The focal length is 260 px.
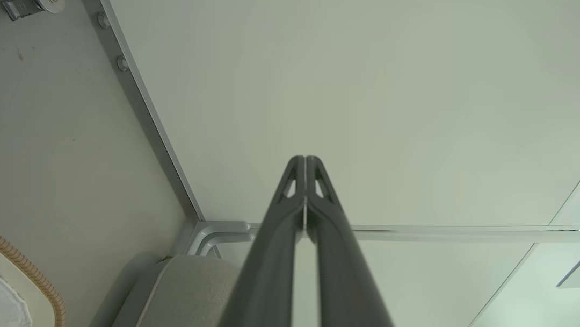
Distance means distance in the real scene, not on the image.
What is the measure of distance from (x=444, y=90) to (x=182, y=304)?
2.408 feet

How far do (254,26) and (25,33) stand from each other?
39.3cm

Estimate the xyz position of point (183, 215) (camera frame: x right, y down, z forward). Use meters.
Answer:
(-0.370, 0.183, 0.932)

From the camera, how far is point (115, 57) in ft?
2.025

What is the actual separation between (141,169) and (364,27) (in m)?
0.656

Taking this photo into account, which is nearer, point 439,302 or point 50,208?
point 50,208

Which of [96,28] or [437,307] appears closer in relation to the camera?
[96,28]

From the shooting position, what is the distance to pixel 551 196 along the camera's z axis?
659mm

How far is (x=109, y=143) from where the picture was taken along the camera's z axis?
611mm

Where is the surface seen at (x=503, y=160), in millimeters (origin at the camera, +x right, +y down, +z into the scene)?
(514, -8, 605)

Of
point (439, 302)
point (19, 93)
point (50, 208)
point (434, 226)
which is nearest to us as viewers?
point (19, 93)

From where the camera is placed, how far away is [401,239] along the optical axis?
0.816 metres

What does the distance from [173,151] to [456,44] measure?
0.713 meters

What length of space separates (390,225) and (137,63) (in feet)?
2.668

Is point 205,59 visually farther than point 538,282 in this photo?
No

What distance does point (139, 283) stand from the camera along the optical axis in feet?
2.250

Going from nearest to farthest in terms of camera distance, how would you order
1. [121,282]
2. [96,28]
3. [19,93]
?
[19,93], [96,28], [121,282]

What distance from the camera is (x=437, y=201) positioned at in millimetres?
725

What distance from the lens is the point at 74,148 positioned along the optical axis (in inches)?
20.65

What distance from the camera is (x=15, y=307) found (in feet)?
1.100

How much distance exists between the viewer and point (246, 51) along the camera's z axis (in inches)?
21.02

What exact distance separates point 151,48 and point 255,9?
24.7cm

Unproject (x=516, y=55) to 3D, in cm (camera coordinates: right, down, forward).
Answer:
(42.8, -20.3, 45.9)
